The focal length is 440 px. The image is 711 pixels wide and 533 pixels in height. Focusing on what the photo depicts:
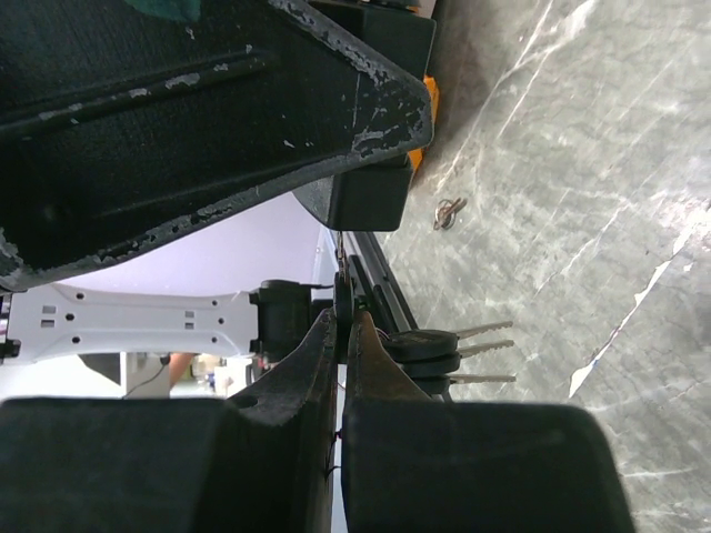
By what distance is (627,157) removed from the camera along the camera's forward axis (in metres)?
0.194

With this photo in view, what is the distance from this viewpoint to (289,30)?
0.077 meters

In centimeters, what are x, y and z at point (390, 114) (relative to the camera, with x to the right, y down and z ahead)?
(0.5, -3.1, 8.9)

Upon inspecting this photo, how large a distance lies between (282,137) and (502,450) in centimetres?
7.1

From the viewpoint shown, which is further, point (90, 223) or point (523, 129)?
point (523, 129)

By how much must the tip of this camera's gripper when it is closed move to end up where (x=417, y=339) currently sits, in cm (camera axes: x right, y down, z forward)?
(2.4, 0.8, 0.6)

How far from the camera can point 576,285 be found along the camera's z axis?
222 mm

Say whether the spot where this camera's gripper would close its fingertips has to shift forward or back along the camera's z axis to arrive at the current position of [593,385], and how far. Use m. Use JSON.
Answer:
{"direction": "forward", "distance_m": 0.062}

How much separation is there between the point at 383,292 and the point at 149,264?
1.511 feet

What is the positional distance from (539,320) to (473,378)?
0.072 metres

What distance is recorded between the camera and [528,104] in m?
0.259

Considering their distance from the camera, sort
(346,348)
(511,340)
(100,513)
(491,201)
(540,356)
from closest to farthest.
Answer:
(100,513)
(346,348)
(540,356)
(511,340)
(491,201)

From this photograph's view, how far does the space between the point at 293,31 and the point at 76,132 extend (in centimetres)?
4.1

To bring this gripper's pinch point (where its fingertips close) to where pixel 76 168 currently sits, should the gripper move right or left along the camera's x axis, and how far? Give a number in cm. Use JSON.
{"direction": "left", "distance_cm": 4.4}

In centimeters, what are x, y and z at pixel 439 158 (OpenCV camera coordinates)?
(6.3, -8.9, 36.5)

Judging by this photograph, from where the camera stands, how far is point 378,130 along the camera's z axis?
9.0 cm

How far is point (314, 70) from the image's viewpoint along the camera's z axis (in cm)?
8.1

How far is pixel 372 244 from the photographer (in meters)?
0.530

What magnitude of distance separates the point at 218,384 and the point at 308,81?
3.081 meters

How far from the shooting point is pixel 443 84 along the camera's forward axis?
35.7 centimetres

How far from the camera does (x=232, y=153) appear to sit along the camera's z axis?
83 millimetres

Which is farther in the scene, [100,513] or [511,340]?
[511,340]

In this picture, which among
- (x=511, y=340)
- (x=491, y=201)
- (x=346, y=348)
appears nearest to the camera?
(x=346, y=348)

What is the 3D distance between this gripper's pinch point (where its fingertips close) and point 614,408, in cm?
14.0

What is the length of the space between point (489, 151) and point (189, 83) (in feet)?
0.842

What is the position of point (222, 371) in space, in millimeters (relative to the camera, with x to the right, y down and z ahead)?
(-938, 714, 2903)
